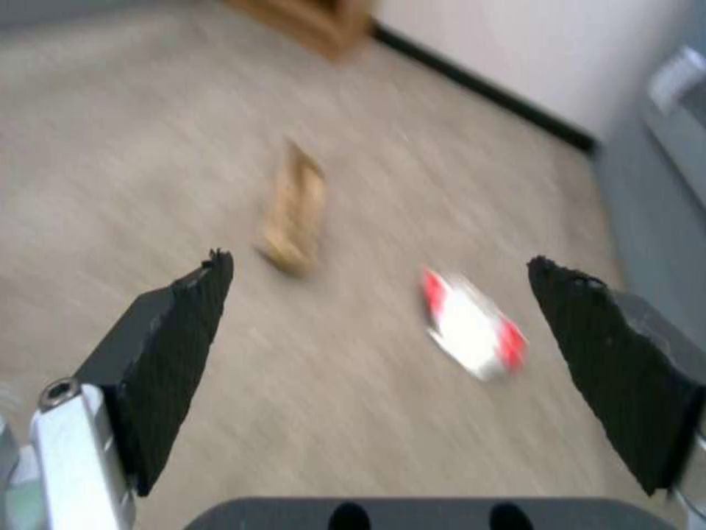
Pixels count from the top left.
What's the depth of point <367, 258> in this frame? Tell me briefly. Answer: Point <367, 258> appears at a camera distance of 58.0 cm.
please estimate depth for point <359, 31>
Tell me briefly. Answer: Point <359, 31> has a depth from the camera of 114.2 cm.
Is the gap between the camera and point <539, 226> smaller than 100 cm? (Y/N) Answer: Y
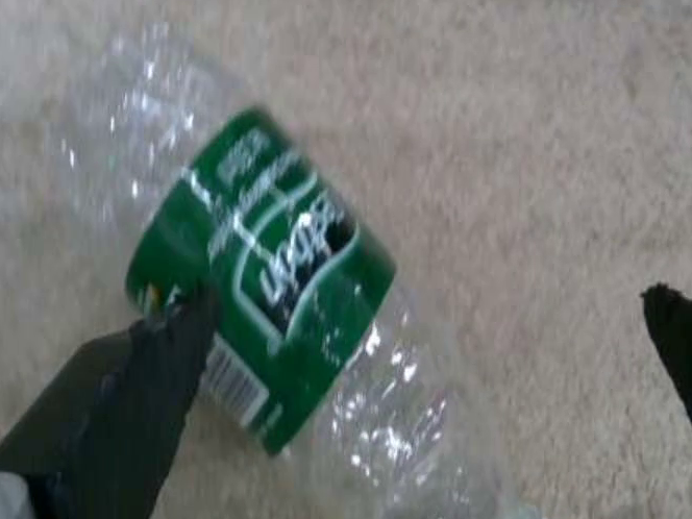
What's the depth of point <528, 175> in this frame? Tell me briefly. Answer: Point <528, 175> appears at a camera distance of 21.9 cm.
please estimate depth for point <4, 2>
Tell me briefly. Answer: Point <4, 2> has a depth from the camera of 19.0 cm.
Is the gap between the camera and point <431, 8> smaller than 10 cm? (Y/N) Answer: N
